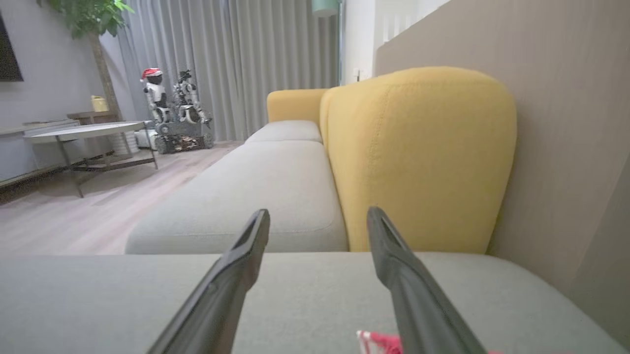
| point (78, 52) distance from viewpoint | 249 cm |
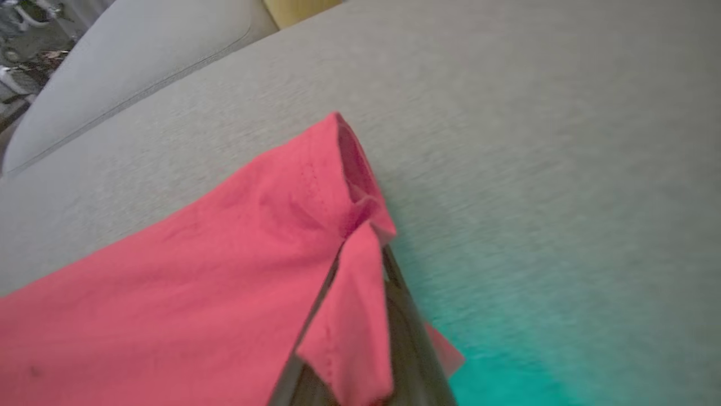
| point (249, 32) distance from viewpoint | 43 cm |
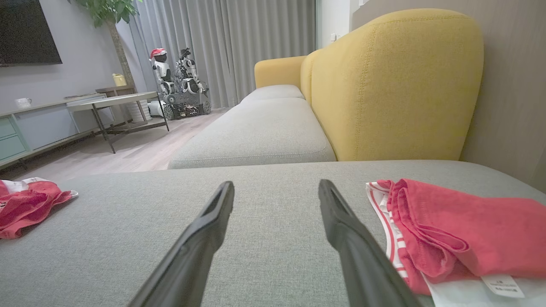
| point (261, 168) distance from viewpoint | 46 cm |
